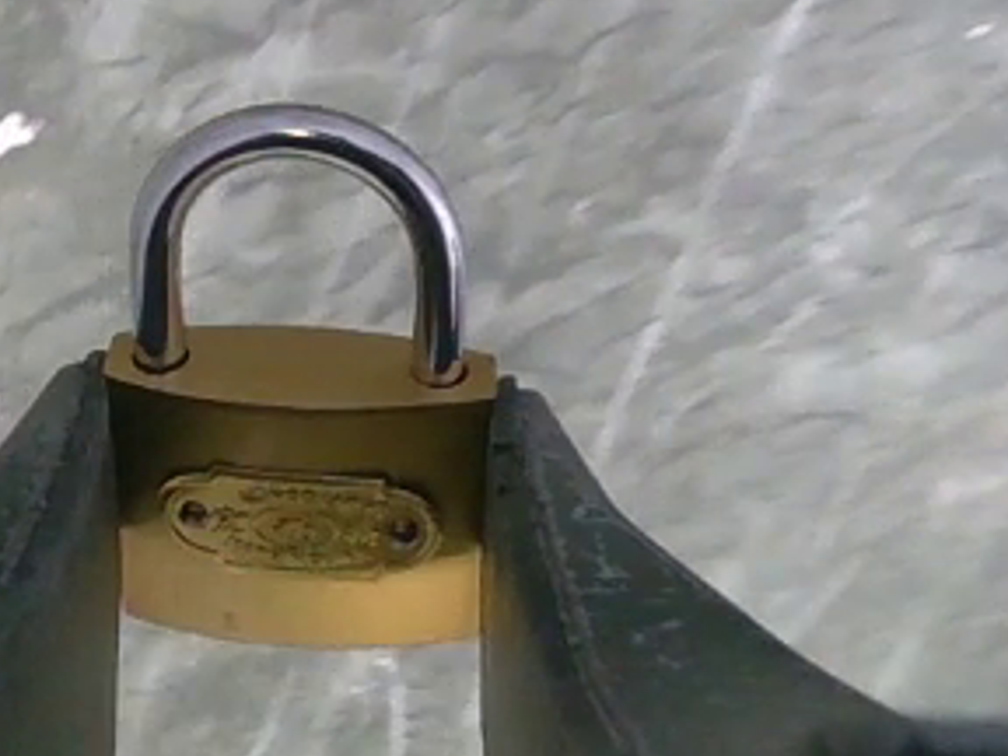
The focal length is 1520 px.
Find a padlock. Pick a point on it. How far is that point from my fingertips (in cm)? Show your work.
Where the fingertips would meet: pixel (326, 411), depth: about 14.9 cm
Padlock: pixel (295, 432), depth: about 14.2 cm
Forward = object depth - fingertip depth = 14.2 - 14.9 = -0.7 cm
Right of the fingertips: about -0.3 cm
Down from the fingertips: about 0.1 cm
Total distance = sqrt(forward^2 + right^2 + down^2) = sqrt((-0.7)^2 + (-0.3)^2 + 0.1^2) = 0.8 cm
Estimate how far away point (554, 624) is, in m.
0.089
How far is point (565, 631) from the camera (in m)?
0.087
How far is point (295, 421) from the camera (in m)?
0.141
